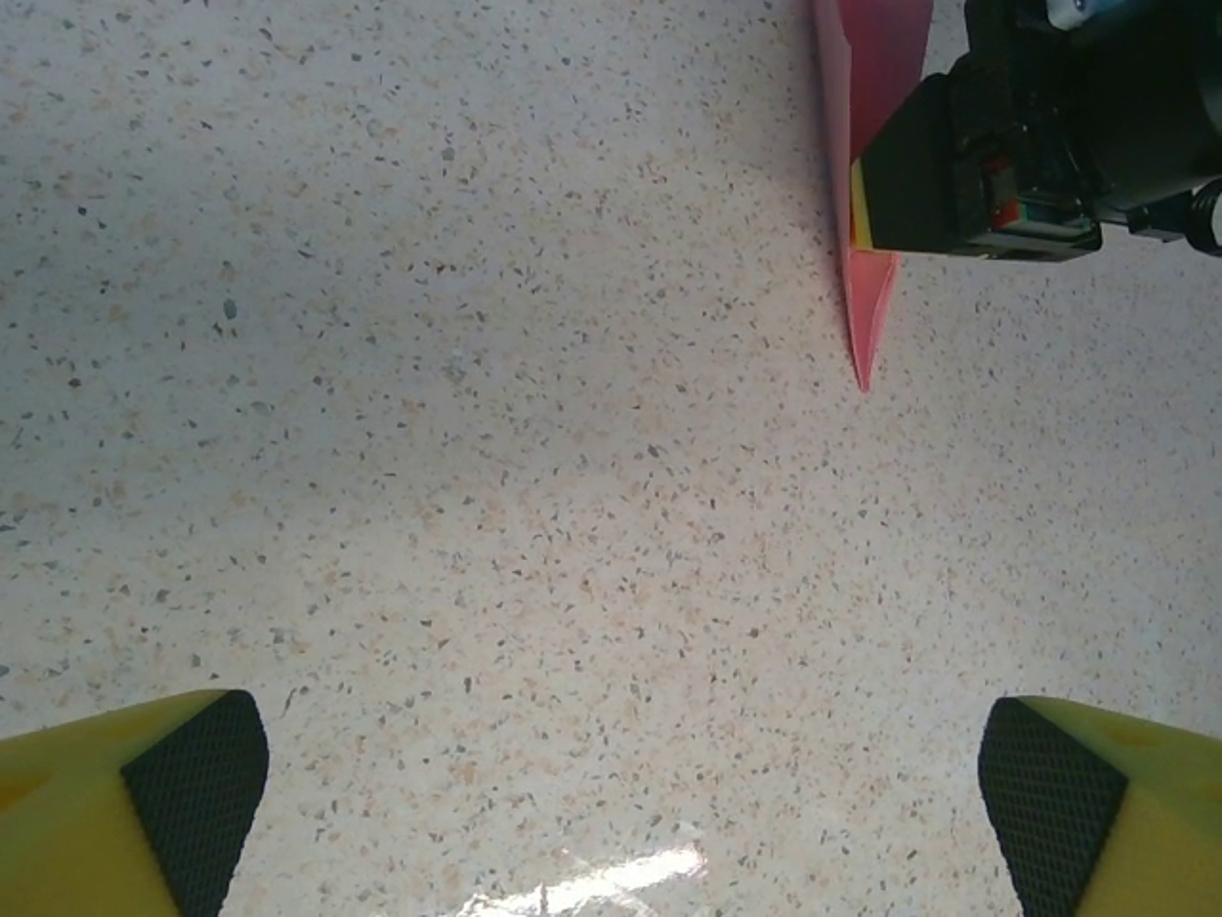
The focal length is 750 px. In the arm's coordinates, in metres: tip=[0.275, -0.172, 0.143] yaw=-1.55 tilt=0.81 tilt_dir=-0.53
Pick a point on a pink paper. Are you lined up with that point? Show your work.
Pink paper: pixel (871, 39)
Going straight down, the gripper lands at: (397, 660)
Offset right in the image ≈ 0.175 m
Offset up in the image ≈ 0.249 m
Image right, in the arm's axes = (cos(yaw), sin(yaw)) = (cos(-1.55), sin(-1.55)) = (0.021, -1.000)
Image up, in the arm's axes = (-sin(yaw), cos(yaw)) = (1.000, 0.021)
Move = offset right · image right + offset up · image up = 0.175 · (0.021, -1.000) + 0.249 · (1.000, 0.021) = (0.253, -0.170) m
New position = tip + move = (0.275, -0.172) + (0.253, -0.170) = (0.528, -0.342) m
Distance to move = √(0.253² + (-0.170)²) = 0.305 m
Lined up (within 0.02 m)? 0.305 ≥ 0.02, so no
